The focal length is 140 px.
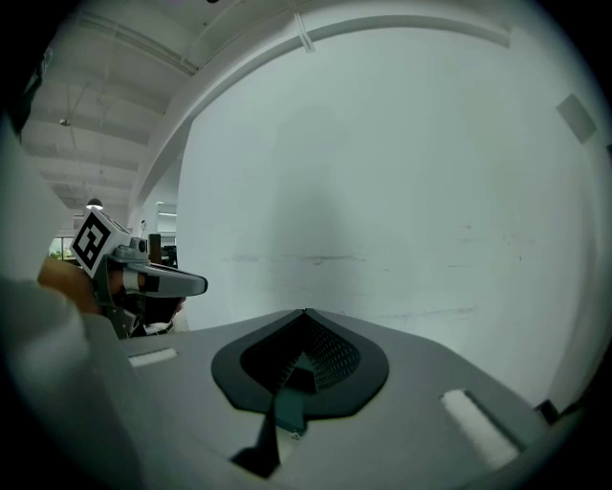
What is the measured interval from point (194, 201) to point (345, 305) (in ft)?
2.815

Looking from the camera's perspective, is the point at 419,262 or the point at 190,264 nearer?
the point at 419,262

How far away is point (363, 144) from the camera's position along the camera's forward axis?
0.326 metres

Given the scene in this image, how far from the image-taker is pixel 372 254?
327 millimetres

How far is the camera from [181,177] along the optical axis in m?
0.759

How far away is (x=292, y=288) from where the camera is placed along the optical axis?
41.3 centimetres

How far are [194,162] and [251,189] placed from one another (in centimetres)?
60.6

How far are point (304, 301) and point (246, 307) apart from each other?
0.250 meters

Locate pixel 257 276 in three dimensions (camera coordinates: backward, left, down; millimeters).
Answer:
(-465, 166, 115)

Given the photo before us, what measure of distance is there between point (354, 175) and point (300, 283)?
1.068 ft

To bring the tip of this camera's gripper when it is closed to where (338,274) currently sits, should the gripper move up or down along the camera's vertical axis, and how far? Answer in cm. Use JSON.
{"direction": "down", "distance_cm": 2.9}

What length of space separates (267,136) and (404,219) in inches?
20.60

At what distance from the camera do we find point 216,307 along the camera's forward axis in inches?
22.53

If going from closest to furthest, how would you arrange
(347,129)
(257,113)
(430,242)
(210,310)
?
(430,242)
(347,129)
(257,113)
(210,310)

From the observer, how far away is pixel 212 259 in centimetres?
57.1

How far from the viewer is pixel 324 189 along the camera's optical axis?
37.2cm

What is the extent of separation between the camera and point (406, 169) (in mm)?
288

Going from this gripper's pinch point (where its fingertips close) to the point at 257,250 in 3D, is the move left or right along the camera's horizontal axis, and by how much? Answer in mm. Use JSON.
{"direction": "left", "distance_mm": 156}

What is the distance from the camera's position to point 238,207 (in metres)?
0.500

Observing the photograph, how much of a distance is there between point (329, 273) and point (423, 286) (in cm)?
23.4

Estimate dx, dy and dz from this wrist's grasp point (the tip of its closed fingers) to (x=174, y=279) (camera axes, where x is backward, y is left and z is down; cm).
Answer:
(-2.8, 15.2, -0.8)

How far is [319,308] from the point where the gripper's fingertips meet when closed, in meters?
0.304

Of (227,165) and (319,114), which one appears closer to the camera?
(319,114)

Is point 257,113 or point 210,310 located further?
point 210,310

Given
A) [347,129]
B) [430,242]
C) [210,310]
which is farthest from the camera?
[210,310]

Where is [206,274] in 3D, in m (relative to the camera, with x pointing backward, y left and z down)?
(-0.598, 0.480, 0.153)

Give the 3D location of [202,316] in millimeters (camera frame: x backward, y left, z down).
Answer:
(-640, 575, 408)
